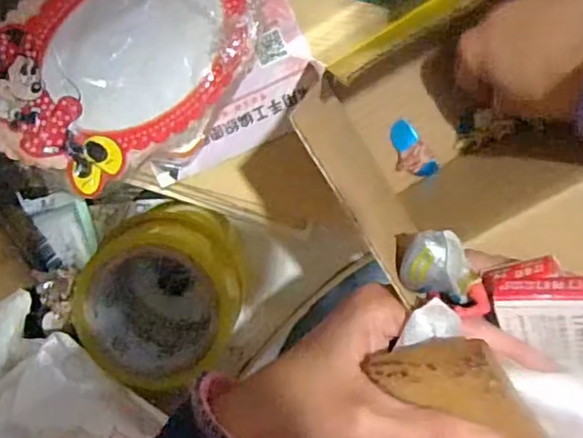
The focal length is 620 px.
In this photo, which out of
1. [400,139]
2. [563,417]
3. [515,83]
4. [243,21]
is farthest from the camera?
[400,139]

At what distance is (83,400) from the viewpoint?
0.41 metres

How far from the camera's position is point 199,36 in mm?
369

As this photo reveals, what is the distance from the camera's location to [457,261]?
254 millimetres

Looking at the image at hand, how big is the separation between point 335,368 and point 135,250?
187 mm

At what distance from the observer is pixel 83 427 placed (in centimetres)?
41.8

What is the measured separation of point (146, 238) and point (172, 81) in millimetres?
103

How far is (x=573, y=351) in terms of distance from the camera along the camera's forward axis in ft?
0.84

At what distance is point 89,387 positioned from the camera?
40.4 centimetres

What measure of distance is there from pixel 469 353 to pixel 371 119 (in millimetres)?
206

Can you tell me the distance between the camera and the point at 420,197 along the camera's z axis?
0.41m

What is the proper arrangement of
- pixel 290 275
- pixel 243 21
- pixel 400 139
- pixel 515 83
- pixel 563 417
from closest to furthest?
1. pixel 563 417
2. pixel 515 83
3. pixel 243 21
4. pixel 400 139
5. pixel 290 275

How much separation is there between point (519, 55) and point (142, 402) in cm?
31.9

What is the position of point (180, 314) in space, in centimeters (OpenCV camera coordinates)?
(-8.0, 6.8, 45.2)

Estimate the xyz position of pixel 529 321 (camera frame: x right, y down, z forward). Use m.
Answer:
(0.096, 0.041, 0.251)

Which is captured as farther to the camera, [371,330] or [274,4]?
[274,4]

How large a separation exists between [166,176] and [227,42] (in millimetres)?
102

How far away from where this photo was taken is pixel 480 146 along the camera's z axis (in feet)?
1.33

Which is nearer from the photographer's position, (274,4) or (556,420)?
(556,420)

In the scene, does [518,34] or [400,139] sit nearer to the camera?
[518,34]

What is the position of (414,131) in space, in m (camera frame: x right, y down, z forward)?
(0.081, -0.058, 0.403)

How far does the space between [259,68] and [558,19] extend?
0.592 ft

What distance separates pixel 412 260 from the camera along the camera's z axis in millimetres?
248
